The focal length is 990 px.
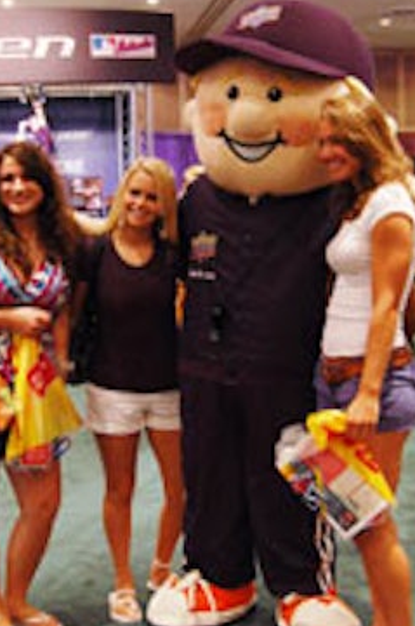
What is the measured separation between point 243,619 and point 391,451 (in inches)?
27.5

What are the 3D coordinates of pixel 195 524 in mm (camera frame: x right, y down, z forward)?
(-33, 569, 2682)

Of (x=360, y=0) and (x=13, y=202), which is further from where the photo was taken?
(x=360, y=0)

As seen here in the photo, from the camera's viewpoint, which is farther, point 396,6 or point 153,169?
point 396,6

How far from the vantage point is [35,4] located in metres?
11.7

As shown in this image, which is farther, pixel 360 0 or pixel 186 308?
pixel 360 0

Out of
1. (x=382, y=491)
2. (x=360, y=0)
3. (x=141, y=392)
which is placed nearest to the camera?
(x=382, y=491)

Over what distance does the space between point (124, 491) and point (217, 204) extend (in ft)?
2.64

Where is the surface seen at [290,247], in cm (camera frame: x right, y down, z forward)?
(21, -16, 247)

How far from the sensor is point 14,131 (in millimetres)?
11386

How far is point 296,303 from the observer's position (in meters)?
2.47

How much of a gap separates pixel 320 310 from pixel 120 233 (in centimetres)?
57

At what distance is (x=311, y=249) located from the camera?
2.47 m

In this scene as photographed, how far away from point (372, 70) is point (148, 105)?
7.75m

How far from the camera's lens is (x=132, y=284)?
8.40 feet

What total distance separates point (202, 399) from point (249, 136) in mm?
679

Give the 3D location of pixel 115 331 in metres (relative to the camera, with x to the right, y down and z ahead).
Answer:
(-0.24, 0.05, 2.58)

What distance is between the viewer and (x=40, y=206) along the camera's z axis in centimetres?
250

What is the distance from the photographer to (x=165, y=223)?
8.62 feet

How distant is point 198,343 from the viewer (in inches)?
101

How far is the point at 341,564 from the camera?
10.1ft

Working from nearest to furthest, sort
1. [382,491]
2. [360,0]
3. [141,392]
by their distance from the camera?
1. [382,491]
2. [141,392]
3. [360,0]

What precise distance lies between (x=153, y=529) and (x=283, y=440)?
3.84ft
